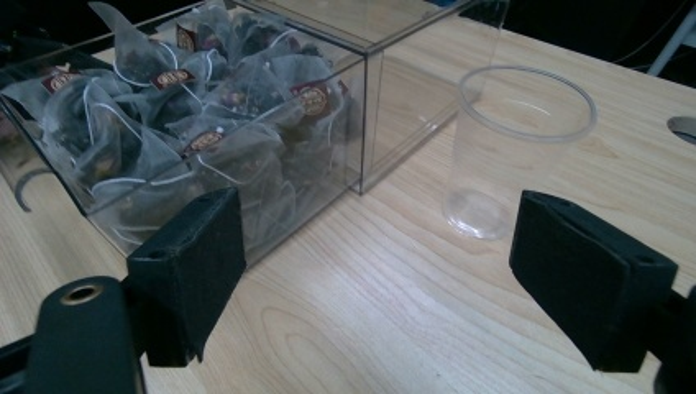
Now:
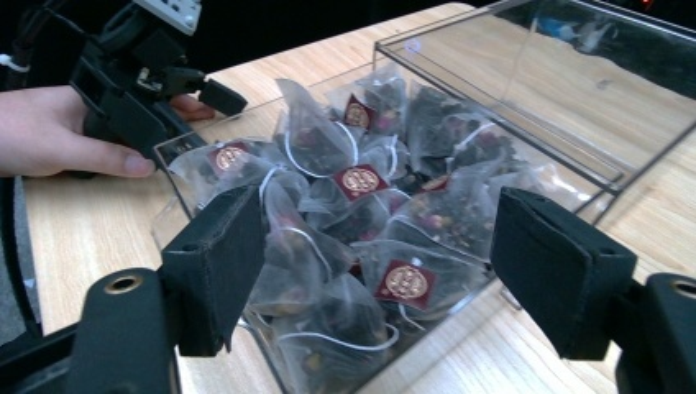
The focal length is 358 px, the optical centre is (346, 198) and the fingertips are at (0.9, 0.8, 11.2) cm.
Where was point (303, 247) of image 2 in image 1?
[111, 119]
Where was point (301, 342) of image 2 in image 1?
[111, 188]
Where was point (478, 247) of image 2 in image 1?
[265, 109]
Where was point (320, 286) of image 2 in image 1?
[132, 151]
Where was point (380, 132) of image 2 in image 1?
[202, 50]
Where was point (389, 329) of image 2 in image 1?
[187, 168]
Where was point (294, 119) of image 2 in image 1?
[119, 42]
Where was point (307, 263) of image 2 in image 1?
[117, 134]
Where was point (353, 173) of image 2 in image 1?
[168, 73]
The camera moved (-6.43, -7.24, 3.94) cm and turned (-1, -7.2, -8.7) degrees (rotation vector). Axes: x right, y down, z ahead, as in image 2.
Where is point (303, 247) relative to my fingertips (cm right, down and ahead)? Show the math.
Match in image 1: (111, 119)
Lens distortion: small
With the camera's turn undone = (111, 119) rotated by (1, 7.2, 8.7) degrees = (183, 89)
Parallax in y = 89 − 247 = -158 px
Pixels from centre = 89 − 198 = -109 px
Depth = (focal length × move down − pixels from centre × move ahead) ÷ parallax = (358 × (-7.24) − (-109) × 3.94) ÷ (-158) = (-2591.92 − (-429.46)) ÷ (-158) = -2162.46 ÷ (-158) = 13.7 cm
Right of the camera = (x − centre x) × depth ÷ focal length = (303 − 346) × 13.7 ÷ 358 = -1.6 cm
Down from the camera = (y − centre y) × depth ÷ focal length = (247 − 198) × 13.7 ÷ 358 = 1.9 cm
Offset = (right, down, depth) − fingertips = (-1.6, 1.9, 13.7) − (0.9, 0.8, 11.2) = (-2.5, 1.1, 2.5) cm
Would closing now pinch that exact spot? no
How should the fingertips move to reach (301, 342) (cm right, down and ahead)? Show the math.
Match in image 1: (111, 188)
Lens distortion: small
With the camera's turn undone = (111, 188) rotated by (1, 7.2, 8.7) degrees = (175, 153)
Parallax in y = 153 − 342 = -189 px
Pixels from centre = 153 − 198 = -45 px
Depth = (focal length × move down − pixels from centre × move ahead) ÷ parallax = (358 × (-7.24) − (-45) × 3.94) ÷ (-189) = (-2591.92 − (-177.3)) ÷ (-189) = -2414.62 ÷ (-189) = 12.8 cm
Right of the camera = (x − centre x) × depth ÷ focal length = (301 − 346) × 12.8 ÷ 358 = -1.6 cm
Down from the camera = (y − centre y) × depth ÷ focal length = (342 − 198) × 12.8 ÷ 358 = 5.1 cm
Offset = (right, down, depth) − fingertips = (-1.6, 5.1, 12.8) − (0.9, 0.8, 11.2) = (-2.5, 4.3, 1.6) cm
Would closing now pinch that exact spot? no
